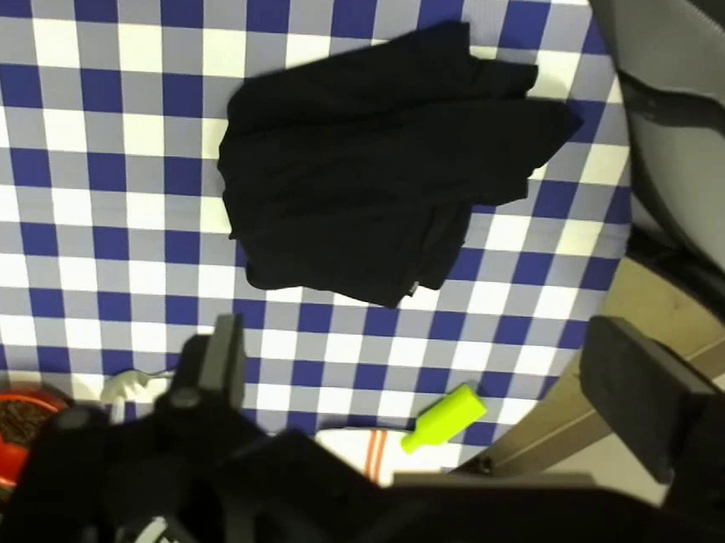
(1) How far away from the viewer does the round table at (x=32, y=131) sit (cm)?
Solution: 62.5 centimeters.
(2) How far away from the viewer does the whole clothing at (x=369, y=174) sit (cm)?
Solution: 65.2 centimeters.
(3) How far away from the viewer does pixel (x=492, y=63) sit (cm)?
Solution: 62.7 centimeters.
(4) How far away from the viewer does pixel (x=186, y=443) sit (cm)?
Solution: 10.2 centimeters.
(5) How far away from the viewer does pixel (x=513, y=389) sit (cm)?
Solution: 85.6 centimeters.
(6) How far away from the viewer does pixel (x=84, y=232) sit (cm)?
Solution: 69.2 centimeters.
